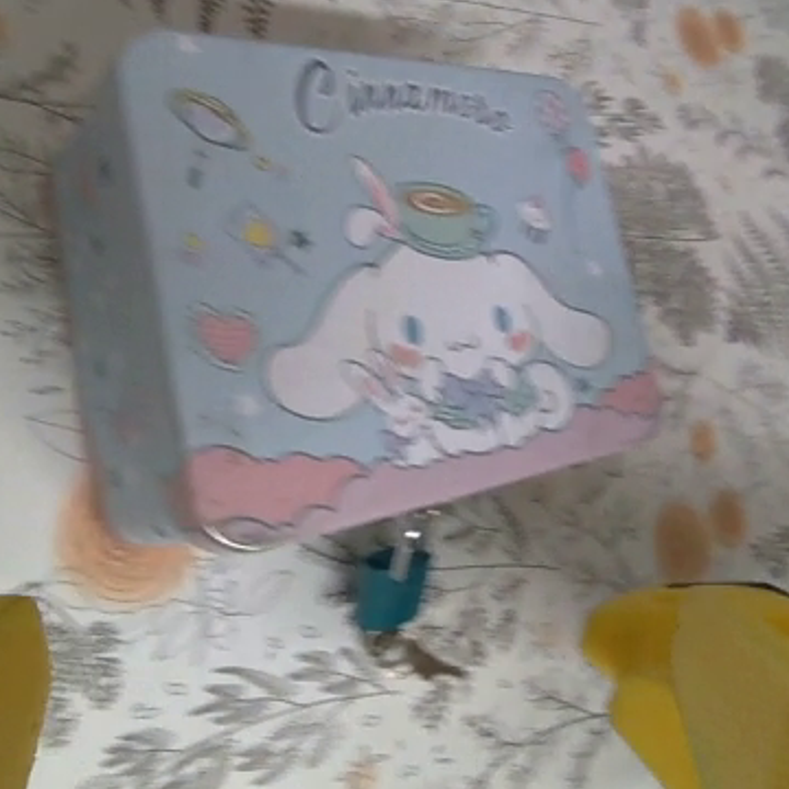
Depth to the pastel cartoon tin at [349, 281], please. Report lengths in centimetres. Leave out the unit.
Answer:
22
